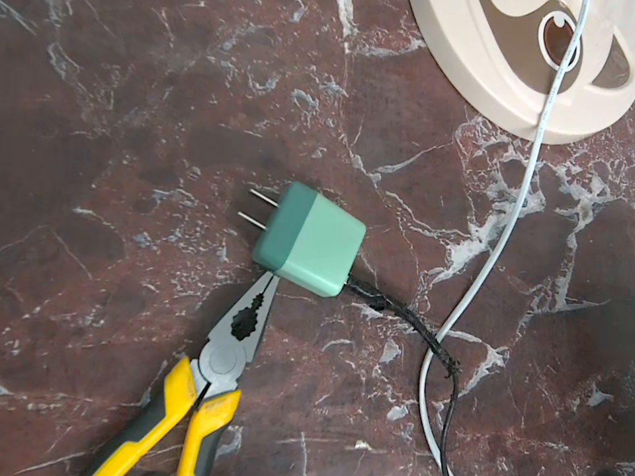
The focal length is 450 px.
A grasp on the pale-green plug adapter requires a jaw opening of about 5 centimetres.
